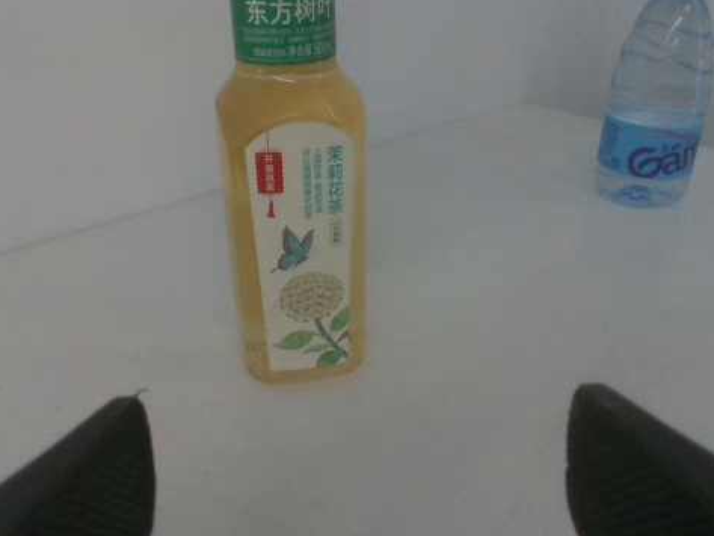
<question>How far from the camera would you say point [363, 85] is? (in cm)</question>
<answer>About 59 centimetres from the camera.</answer>
<question>Distance from camera to point [581, 58]: does it exceed 160 centimetres? Write 1 for yes and 0 for no.</question>
<answer>0</answer>
<question>Depth to point [652, 147], please. (in cm)</question>
<answer>Somewhere near 47 centimetres.</answer>
<question>What's the distance from my viewpoint to the tea bottle at pixel [292, 222]? (in cm)</question>
<answer>Somewhere near 28 centimetres.</answer>
